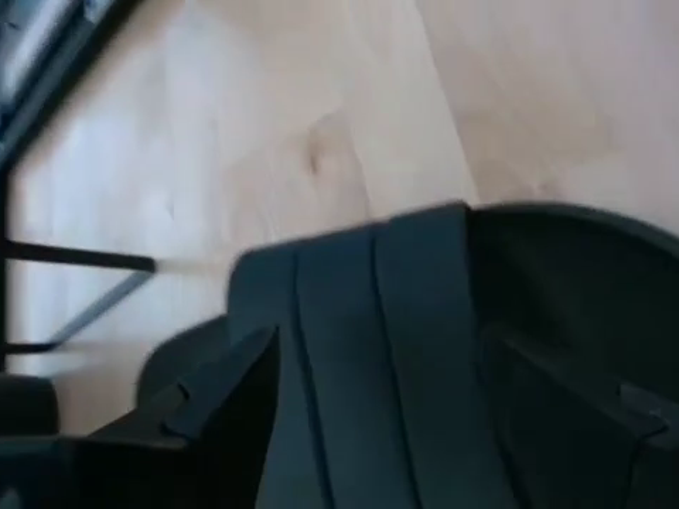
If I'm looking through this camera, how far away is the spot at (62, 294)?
Approx. 41.1 cm.
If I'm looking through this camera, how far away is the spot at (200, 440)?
Approx. 5.8 cm.
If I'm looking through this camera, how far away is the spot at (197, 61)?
Approx. 31.0 cm.
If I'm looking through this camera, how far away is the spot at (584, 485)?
Approx. 6.8 cm.
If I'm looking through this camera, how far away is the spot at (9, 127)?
Approx. 52.4 cm.
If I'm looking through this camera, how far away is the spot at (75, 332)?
Approx. 38.3 cm.
